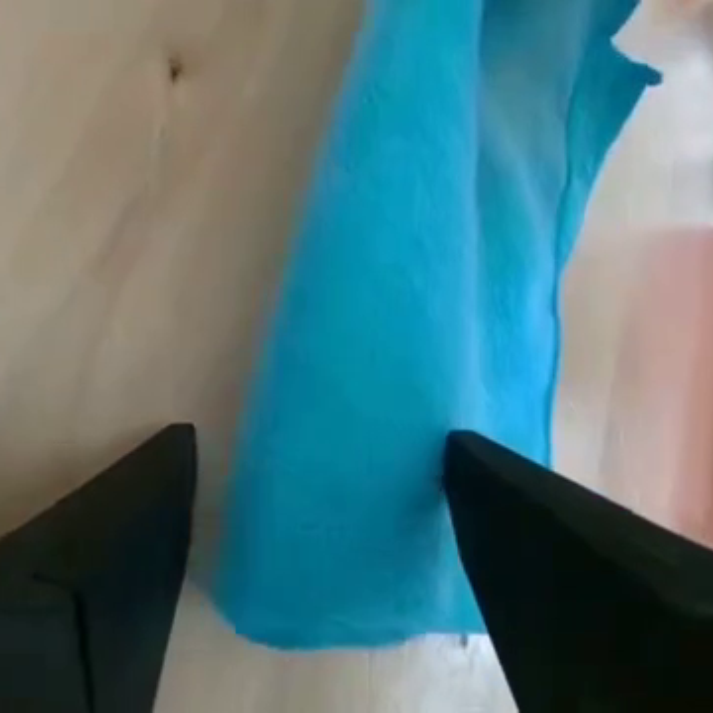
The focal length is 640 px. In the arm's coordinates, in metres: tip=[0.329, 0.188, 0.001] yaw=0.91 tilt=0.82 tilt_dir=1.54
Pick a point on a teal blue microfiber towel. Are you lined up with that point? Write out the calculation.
Teal blue microfiber towel: at (494, 88)
Spot straight below the gripper: (328, 465)
Error right in the picture ~ 0.064 m
Error up in the picture ~ 0.092 m
Picture right, in the arm's axes = (cos(yaw), sin(yaw)) = (cos(0.91), sin(0.91)) = (0.614, 0.790)
Picture up, in the arm's axes = (-sin(yaw), cos(yaw)) = (-0.790, 0.614)
Move = error right * picture right + error up * picture up = 0.064 * (0.614, 0.790) + 0.092 * (-0.790, 0.614) = (-0.033, 0.107) m
New position = tip + move = (0.329, 0.188) + (-0.033, 0.107) = (0.296, 0.295) m
Distance to move = sqrt((-0.033)**2 + 0.107**2) = 0.112 m
Lined up (within 0.02 m)? 0.112 >= 0.02, so no
